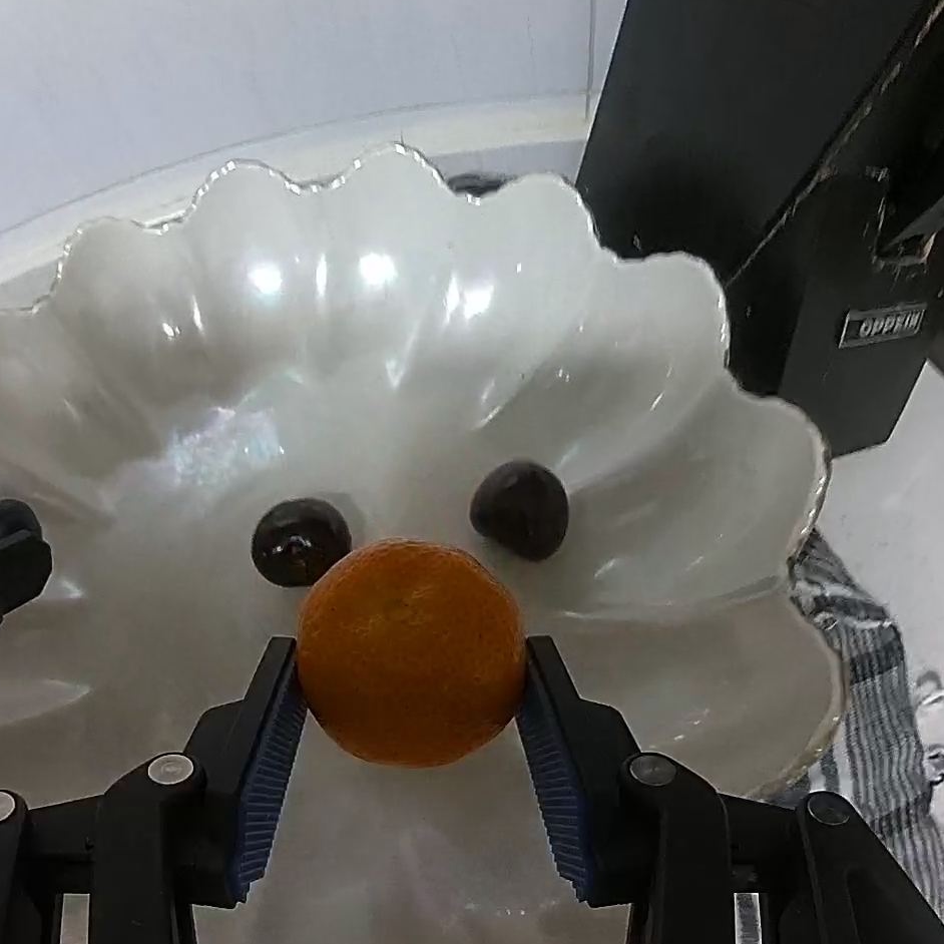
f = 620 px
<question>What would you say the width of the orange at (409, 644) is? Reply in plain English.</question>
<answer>The orange at (409, 644): about 0.041 m.</answer>
